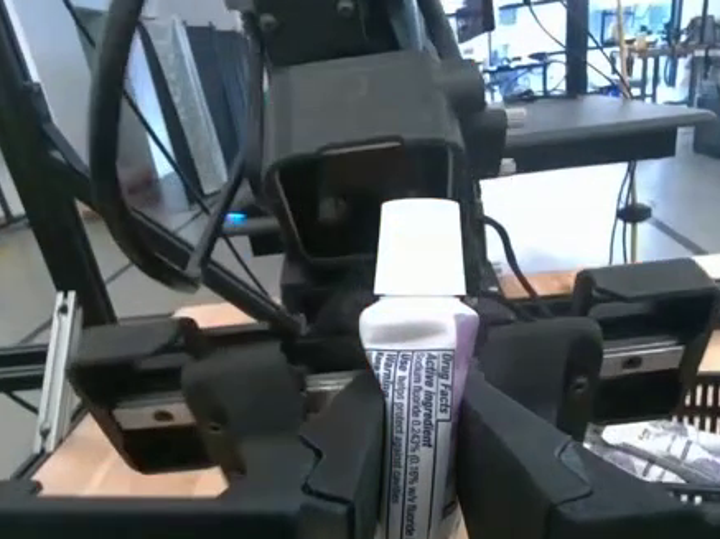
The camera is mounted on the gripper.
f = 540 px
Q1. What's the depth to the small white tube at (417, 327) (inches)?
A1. 3.5 inches.

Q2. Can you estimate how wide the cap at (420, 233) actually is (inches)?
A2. 0.6 inches.

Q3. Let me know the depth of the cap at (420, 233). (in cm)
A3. 9.7 centimeters.

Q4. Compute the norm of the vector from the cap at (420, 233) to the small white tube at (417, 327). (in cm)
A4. 1.9 centimeters.

